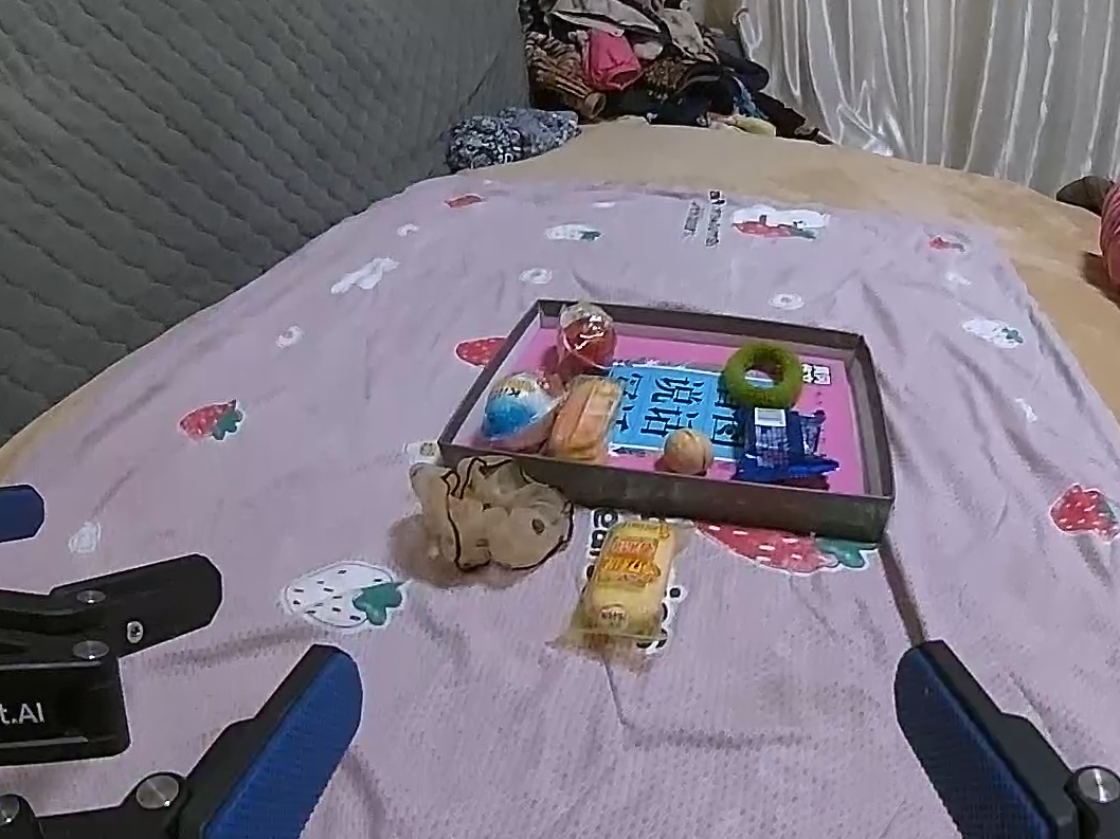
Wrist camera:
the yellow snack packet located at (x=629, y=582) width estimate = 42 mm.
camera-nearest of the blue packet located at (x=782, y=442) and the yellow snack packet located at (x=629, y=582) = The yellow snack packet.
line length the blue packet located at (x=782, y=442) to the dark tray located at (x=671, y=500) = 88 mm.
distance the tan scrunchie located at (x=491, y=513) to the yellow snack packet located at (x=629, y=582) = 87 mm.
